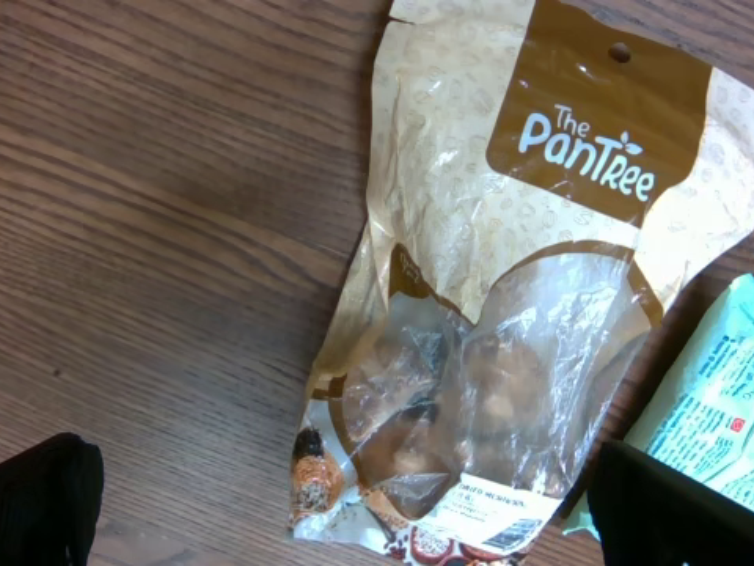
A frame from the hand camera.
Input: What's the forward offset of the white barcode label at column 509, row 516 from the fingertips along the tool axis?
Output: Looks like 6.3 cm.
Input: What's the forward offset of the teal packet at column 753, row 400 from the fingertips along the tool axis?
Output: Looks like 8.0 cm.
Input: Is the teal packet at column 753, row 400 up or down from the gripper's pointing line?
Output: It's down in the gripper's frame.
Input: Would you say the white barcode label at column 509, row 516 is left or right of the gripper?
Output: Easy: right.
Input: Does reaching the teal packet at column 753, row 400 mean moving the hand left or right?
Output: The teal packet at column 753, row 400? right.
